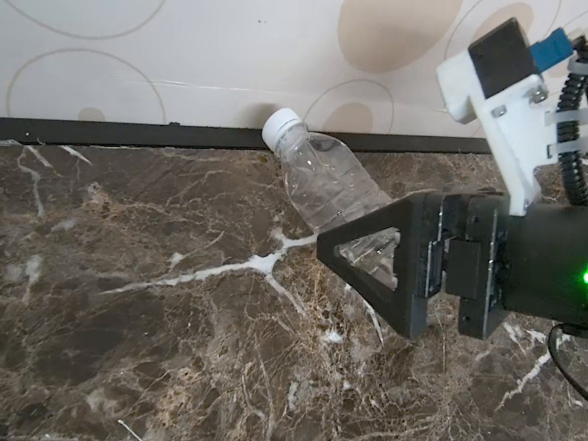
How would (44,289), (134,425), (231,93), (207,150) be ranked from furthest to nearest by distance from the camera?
(231,93)
(207,150)
(44,289)
(134,425)

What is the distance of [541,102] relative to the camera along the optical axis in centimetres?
21.5

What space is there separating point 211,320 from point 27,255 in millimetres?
109

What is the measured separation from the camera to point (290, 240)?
302mm

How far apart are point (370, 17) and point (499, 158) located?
0.167 m

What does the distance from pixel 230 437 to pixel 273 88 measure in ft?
0.829

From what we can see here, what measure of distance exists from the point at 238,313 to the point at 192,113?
16.7cm

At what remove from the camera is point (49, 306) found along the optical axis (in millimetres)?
229

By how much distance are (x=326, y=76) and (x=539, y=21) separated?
7.86 inches

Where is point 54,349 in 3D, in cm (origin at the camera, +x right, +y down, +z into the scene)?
(-12.7, 6.4, 21.9)

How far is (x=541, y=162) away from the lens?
21.1 cm

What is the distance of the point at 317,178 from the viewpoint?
0.322m

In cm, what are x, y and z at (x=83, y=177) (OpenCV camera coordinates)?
(-13.6, -2.5, 27.4)

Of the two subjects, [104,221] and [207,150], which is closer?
[104,221]

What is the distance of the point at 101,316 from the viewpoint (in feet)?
0.769

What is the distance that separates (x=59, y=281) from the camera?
237mm

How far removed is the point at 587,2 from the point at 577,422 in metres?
0.336

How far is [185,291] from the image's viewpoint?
0.258 m

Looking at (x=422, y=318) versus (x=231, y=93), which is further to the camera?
(x=231, y=93)

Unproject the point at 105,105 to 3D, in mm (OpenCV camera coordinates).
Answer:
(-140, -79, 319)

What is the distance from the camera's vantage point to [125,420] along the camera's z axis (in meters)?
0.212

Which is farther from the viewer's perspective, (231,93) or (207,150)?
(231,93)

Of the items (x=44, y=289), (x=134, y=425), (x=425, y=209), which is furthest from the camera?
(x=44, y=289)
